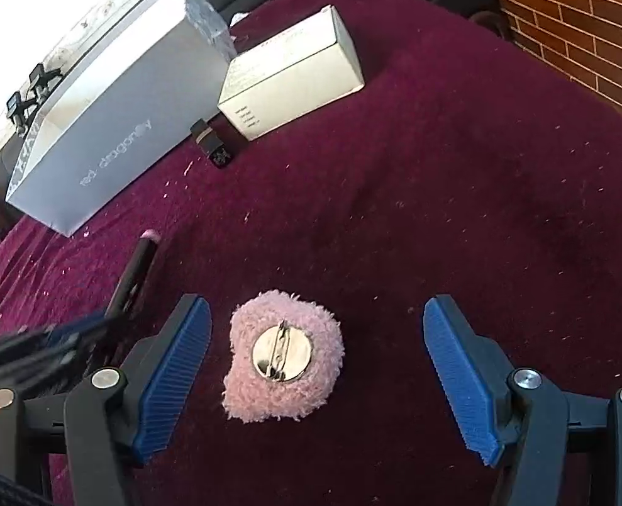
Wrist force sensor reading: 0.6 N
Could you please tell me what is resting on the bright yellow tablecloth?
The cloth is actually a dark purple-red rather than bright yellow, and a fluffy pink item with a metal pin back is among the things resting on it.

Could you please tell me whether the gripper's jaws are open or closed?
The gripper's jaws are open.

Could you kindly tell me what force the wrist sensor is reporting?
0.6 N

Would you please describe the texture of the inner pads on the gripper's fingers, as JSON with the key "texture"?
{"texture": "ridged"}

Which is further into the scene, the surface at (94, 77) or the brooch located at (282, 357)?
surface at (94, 77)

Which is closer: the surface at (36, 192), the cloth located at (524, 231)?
cloth located at (524, 231)

